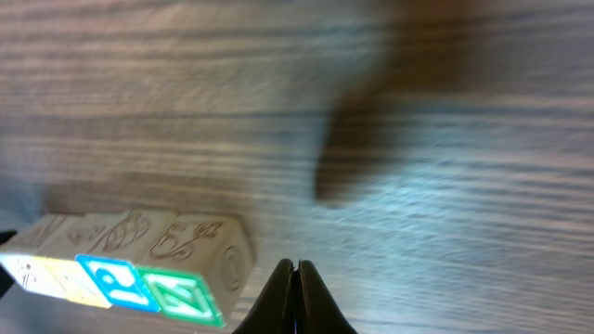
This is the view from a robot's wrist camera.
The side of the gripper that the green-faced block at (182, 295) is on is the left.
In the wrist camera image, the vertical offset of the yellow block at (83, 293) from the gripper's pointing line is 0.034 metres down.
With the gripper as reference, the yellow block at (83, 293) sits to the left.
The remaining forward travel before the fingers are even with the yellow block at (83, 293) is 0.023 metres.
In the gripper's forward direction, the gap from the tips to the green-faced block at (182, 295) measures 0.007 metres.
